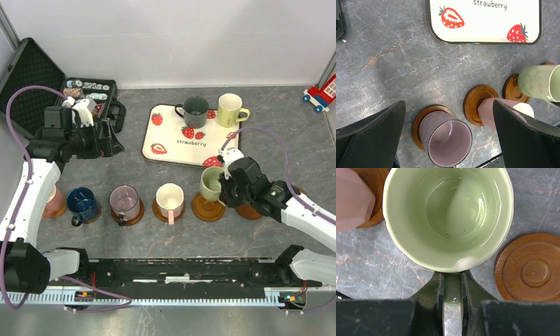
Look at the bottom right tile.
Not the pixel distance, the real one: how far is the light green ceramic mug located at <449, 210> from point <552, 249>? 5.8 inches
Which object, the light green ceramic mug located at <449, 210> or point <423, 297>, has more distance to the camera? The light green ceramic mug located at <449, 210>
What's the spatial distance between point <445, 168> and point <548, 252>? 6.6 inches
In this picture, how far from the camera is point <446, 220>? 6.1 inches
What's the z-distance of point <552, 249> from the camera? 8.1 inches
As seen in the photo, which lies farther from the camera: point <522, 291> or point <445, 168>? Point <522, 291>
